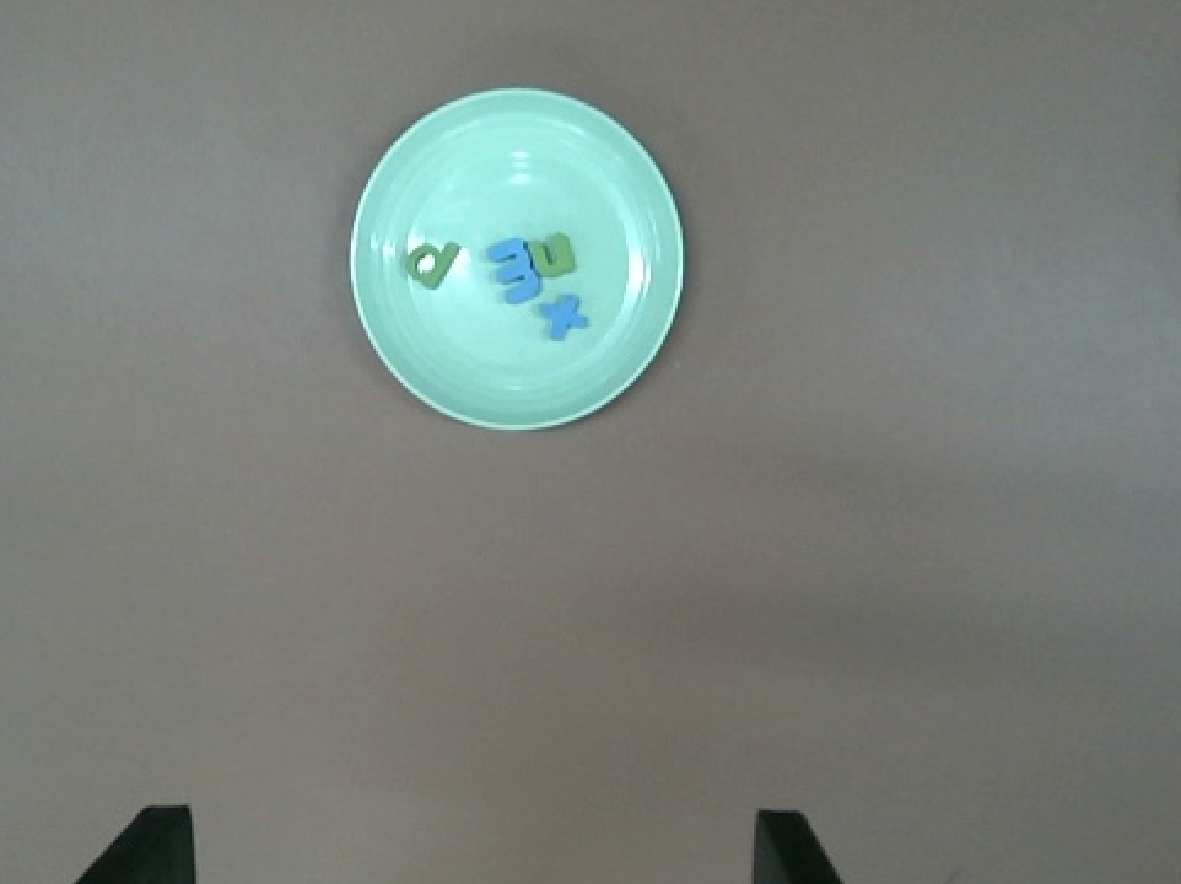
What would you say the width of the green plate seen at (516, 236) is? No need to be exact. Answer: 0.20 m
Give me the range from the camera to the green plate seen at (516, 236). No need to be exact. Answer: 0.59 m
